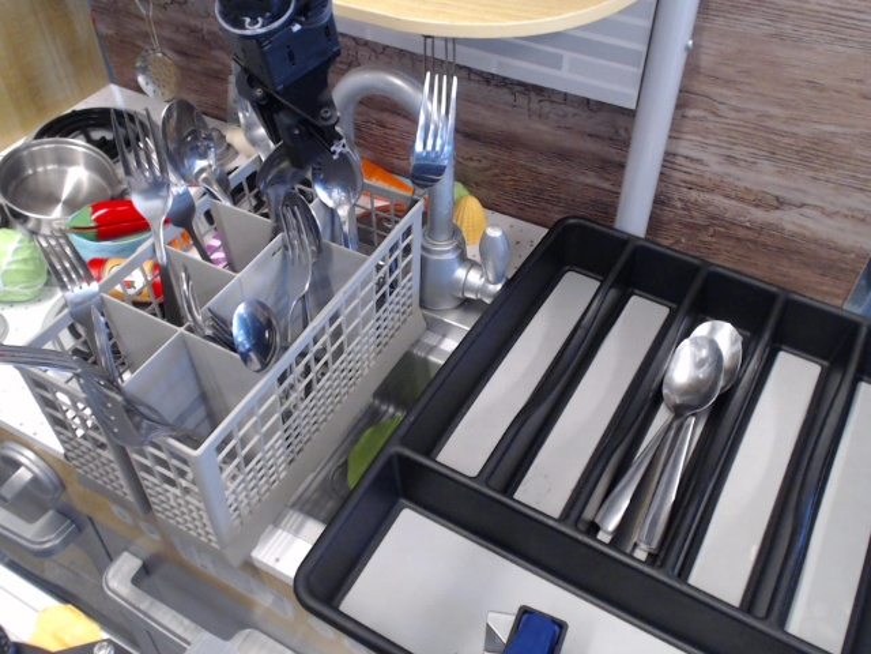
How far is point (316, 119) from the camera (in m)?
0.45
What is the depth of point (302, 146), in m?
0.48
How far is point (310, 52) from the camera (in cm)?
45.1
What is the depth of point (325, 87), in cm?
45.5
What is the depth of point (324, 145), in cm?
46.4
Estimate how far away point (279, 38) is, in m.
0.43
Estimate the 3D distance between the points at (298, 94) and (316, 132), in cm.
2.3
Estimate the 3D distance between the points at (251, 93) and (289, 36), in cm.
6.1
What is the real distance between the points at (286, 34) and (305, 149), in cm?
8.3
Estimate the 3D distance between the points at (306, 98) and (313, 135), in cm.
2.3
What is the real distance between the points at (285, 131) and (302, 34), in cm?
5.8
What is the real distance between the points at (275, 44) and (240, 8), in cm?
2.5
